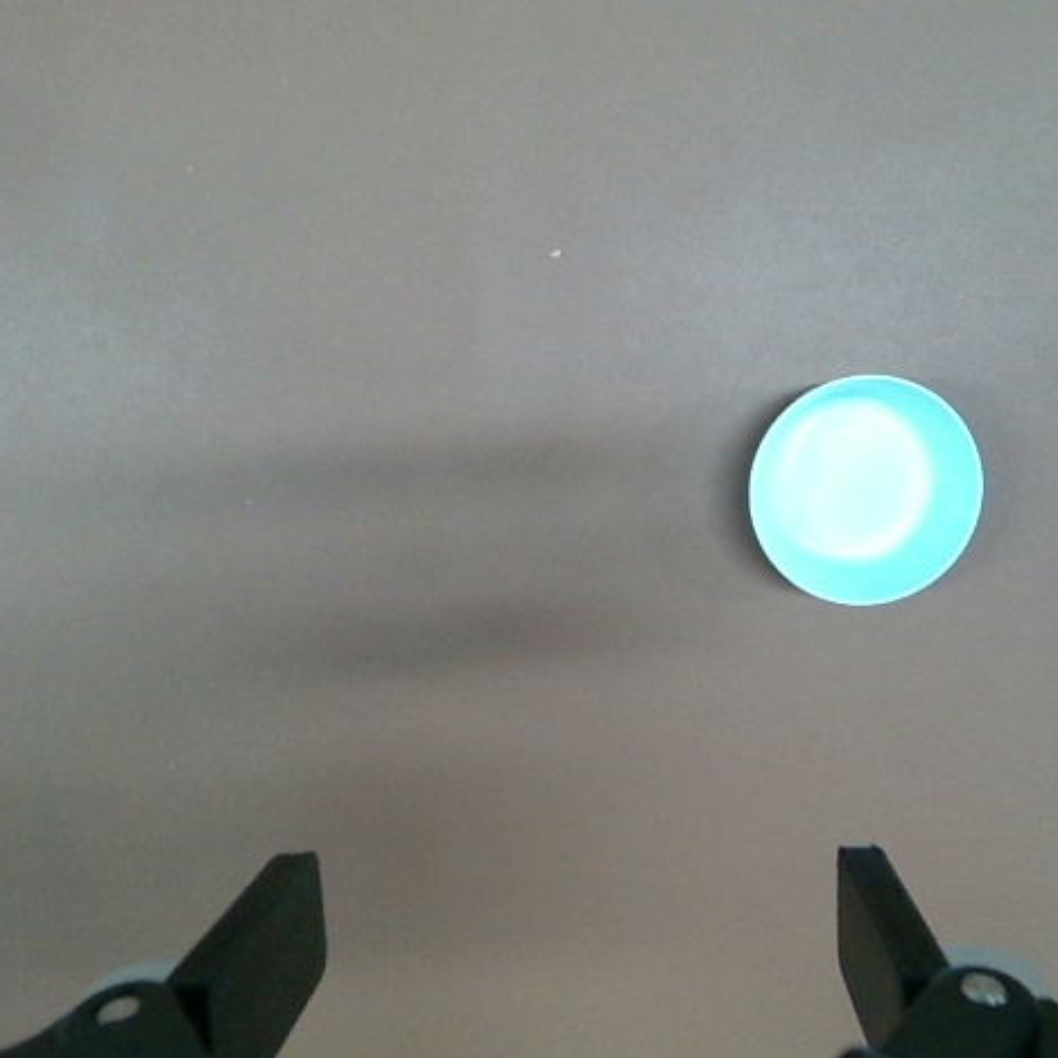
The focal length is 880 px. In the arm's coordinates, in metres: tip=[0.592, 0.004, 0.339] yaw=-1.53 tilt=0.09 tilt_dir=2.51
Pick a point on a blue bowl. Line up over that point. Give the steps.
Blue bowl: pixel (866, 480)
Going straight down, the gripper lands at: (646, 539)
Error right in the image ≈ 0.123 m
Error up in the image ≈ 0.033 m
Image right, in the arm's axes = (cos(yaw), sin(yaw)) = (cos(-1.53), sin(-1.53)) = (0.041, -0.999)
Image up, in the arm's axes = (-sin(yaw), cos(yaw)) = (0.999, 0.041)
Move = error right × image right + error up × image up = 0.123 × (0.041, -0.999) + 0.033 × (0.999, 0.041) = (0.038, -0.122) m
Target = tip + move = (0.592, 0.004) + (0.038, -0.122) = (0.630, -0.118) m
Length of the move = √(0.038² + (-0.122)²) = 0.128 m
Lined up before the move (within 0.02 m)? 0.128 ≥ 0.02, so no
